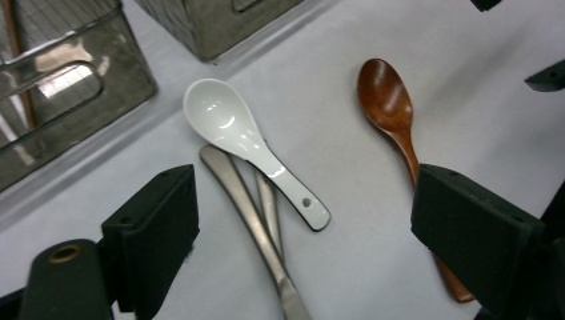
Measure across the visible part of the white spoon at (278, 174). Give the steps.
Real size ≈ 13.5 cm
Endpoints: (190, 86), (327, 223)
Size in the image = √((327 − 190)² + (223 − 86)²) = 194 px
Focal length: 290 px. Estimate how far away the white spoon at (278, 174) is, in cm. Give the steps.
Depth = focal length × real size ÷ size in the image = 290 × 13.5 ÷ 194 = 20.2 cm
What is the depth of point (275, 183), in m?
0.194
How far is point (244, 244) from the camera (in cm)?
18.8
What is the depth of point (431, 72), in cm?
25.6
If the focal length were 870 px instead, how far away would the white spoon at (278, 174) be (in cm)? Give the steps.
Depth = focal length × real size ÷ size in the image = 870 × 13.5 ÷ 194 = 60.5 cm
